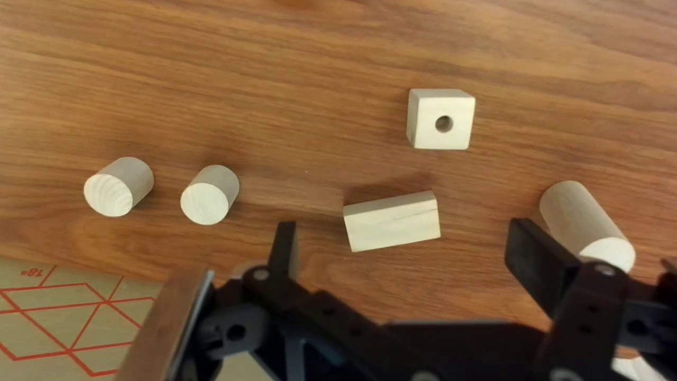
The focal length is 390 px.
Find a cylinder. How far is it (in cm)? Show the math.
Position in the image: (210, 193)
Edges: (191, 219), (231, 171)
Size in pixels = sqrt((231 - 191)^2 + (219 - 171)^2) = 62 px
Actual size: about 4.0 cm
Depth = focal length * actual size / size in pixels = 390 * 4.0 / 62 = 25.2 cm
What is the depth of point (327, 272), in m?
0.296
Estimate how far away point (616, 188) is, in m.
0.265
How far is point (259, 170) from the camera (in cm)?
26.1
